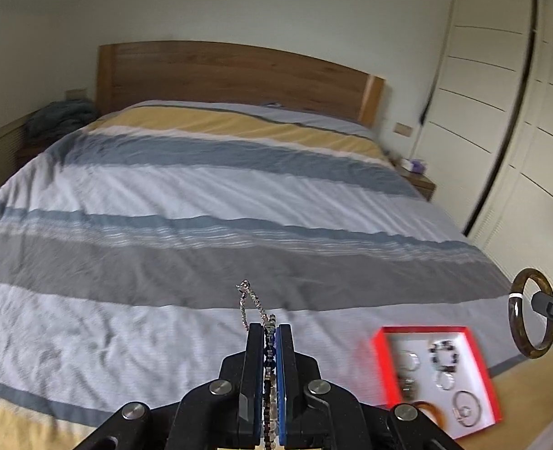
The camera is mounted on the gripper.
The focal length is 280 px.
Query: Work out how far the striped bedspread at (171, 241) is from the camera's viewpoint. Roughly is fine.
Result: 54 cm
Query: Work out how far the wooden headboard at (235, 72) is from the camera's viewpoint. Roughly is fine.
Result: 153 cm
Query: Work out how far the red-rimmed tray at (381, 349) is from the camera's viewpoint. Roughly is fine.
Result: 38 cm
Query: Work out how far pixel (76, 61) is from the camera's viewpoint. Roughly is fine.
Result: 125 cm
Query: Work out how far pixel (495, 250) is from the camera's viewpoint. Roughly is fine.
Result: 129 cm
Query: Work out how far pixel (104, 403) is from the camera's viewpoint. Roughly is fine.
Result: 24 cm
